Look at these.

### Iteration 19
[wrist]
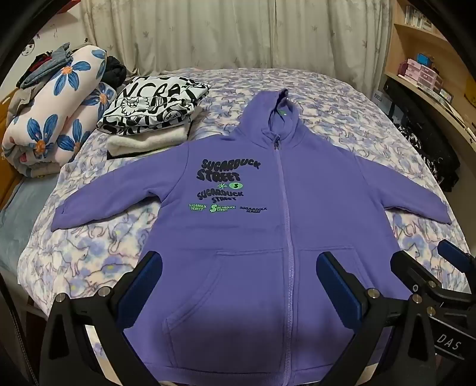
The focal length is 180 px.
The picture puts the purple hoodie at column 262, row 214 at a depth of 33.2 cm.
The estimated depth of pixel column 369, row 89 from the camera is 92.1 cm.
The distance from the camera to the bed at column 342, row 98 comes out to 71.6 cm.
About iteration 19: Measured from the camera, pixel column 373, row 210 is 32.2 cm away.

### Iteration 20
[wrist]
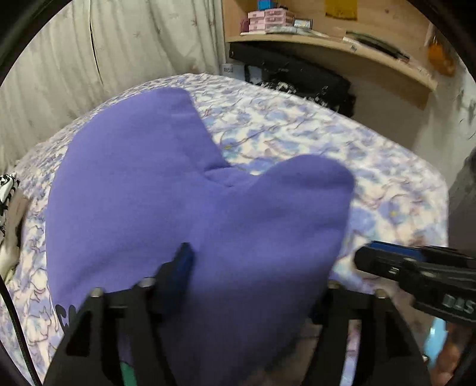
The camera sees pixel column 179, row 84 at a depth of 69.8 cm.
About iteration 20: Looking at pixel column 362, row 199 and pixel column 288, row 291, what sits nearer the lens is pixel column 288, row 291.
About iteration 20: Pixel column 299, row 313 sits 7.3 cm from the camera.

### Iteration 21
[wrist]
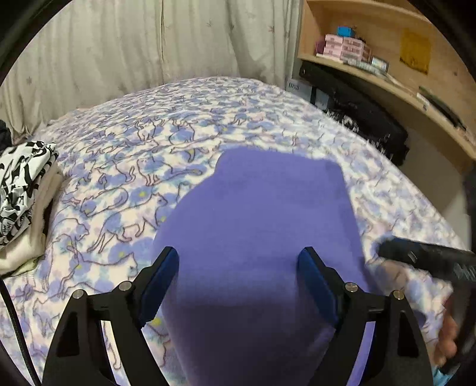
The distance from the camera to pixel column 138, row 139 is 41.7 cm.
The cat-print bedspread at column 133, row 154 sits 37.1 cm from the camera.
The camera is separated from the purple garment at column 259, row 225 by 13.3 cm.
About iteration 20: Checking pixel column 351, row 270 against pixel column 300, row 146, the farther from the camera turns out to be pixel column 300, row 146.
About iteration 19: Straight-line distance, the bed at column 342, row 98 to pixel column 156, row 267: 102.5 cm.
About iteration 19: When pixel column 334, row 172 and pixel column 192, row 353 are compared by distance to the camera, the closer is pixel column 192, row 353.
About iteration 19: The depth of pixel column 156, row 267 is 9.5 cm.
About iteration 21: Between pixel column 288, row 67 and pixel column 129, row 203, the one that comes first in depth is pixel column 129, row 203.
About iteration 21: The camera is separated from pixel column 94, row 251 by 21.6 cm.
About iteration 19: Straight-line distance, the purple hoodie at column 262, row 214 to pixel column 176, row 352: 26.8 cm.
